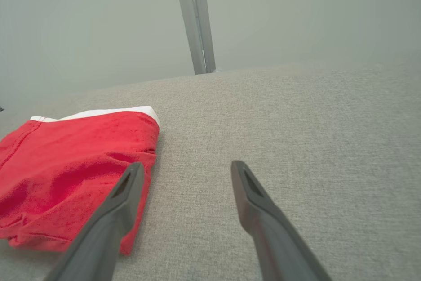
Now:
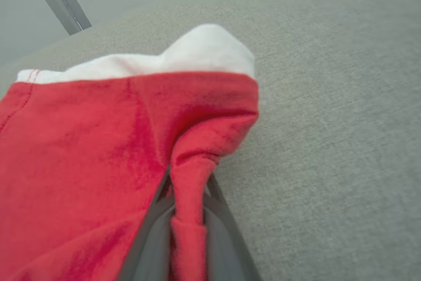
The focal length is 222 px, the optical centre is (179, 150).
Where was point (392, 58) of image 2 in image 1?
out of view
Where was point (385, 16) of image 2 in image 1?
out of view
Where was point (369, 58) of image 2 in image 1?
out of view
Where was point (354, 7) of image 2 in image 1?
out of view
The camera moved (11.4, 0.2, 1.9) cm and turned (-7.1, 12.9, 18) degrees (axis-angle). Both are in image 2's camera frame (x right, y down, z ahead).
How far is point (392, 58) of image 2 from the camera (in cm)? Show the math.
Match in image 1: out of view, so can't triangulate
Depth ≈ 14.3 cm
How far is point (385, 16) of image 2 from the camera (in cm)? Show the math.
Match in image 1: out of view, so can't triangulate
Depth ≈ 16.9 cm
